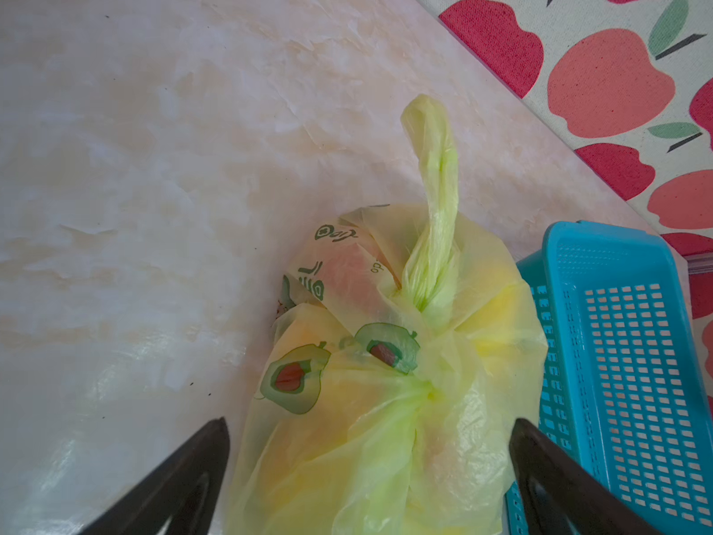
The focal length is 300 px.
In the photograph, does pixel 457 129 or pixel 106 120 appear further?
pixel 457 129

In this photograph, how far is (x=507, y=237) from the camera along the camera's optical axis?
0.382 metres

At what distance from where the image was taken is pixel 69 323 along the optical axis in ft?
0.613

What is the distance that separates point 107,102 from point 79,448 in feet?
0.680

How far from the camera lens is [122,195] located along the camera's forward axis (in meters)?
0.208

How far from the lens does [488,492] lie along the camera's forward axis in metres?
0.145

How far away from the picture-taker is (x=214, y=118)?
24.3cm

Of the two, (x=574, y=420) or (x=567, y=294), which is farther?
(x=567, y=294)

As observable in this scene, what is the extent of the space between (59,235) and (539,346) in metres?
0.300

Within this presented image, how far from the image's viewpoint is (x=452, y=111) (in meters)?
0.374

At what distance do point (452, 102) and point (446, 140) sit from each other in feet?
0.926

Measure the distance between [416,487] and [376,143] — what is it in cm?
27.7

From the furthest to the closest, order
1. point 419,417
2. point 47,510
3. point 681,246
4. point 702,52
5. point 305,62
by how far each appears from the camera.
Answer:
point 681,246
point 702,52
point 305,62
point 47,510
point 419,417

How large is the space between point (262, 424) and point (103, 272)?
0.137m

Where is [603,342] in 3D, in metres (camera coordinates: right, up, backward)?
(0.342, -0.097, -0.400)

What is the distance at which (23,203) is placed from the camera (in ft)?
0.612

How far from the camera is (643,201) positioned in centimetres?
59.0

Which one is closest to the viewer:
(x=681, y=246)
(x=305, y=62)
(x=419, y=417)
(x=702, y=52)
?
(x=419, y=417)

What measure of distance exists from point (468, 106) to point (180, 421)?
43.9 cm

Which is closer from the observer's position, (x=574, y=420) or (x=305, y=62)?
(x=574, y=420)

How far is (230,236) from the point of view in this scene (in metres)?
0.234

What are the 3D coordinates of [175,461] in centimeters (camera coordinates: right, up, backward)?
(-4.2, -4.2, -7.2)

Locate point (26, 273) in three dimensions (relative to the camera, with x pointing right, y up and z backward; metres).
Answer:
(-0.192, -0.003, -0.182)
